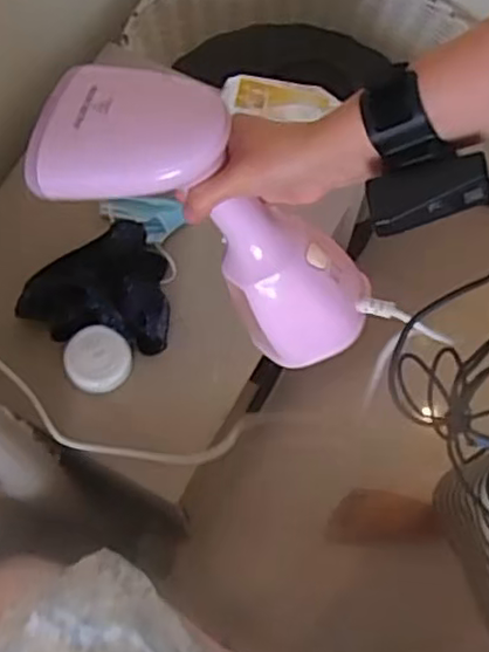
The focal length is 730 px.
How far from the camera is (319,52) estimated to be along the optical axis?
1269mm

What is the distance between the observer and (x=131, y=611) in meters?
0.628

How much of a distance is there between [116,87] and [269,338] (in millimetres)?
235

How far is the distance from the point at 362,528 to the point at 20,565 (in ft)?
2.075

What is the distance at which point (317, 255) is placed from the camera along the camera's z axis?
1.924 feet

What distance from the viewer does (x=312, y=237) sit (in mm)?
598

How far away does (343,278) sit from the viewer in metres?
0.606

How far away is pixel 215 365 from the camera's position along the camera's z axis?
0.942 meters

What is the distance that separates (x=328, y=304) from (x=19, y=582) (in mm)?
395

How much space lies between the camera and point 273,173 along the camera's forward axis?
19.25 inches

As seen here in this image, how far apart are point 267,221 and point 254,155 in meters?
0.083

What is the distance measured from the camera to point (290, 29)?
49.26 inches

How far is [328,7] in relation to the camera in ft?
3.887

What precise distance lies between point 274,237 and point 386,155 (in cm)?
12.6

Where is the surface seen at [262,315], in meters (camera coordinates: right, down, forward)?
(0.013, -0.008, 0.599)

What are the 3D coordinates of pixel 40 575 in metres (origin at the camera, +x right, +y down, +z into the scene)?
(-0.201, 0.245, 0.685)

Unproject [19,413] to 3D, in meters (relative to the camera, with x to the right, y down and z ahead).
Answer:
(-0.253, 0.099, 0.789)
